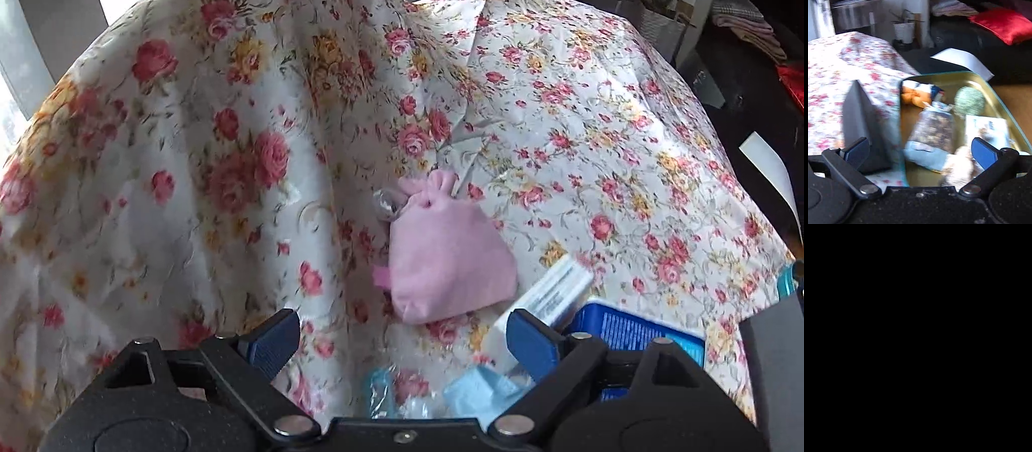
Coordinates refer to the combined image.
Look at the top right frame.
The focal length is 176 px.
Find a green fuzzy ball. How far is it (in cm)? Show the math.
Pixel: (970, 100)
Opposite edges: (954, 101), (985, 105)
Apparent size = √((985 − 954)² + (105 − 101)²) = 31 px
Actual size ≈ 5.8 cm
Depth = focal length × actual size / apparent size = 176 × 5.8 / 31 = 32.9 cm
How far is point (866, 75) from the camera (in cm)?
42.3
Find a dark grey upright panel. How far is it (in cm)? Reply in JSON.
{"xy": [863, 120], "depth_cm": 21.6}
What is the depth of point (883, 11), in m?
0.920
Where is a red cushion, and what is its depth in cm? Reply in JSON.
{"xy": [1008, 25], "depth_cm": 91.6}
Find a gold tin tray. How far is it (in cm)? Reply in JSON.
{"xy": [993, 101], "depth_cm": 34.2}
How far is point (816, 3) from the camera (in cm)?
103.0
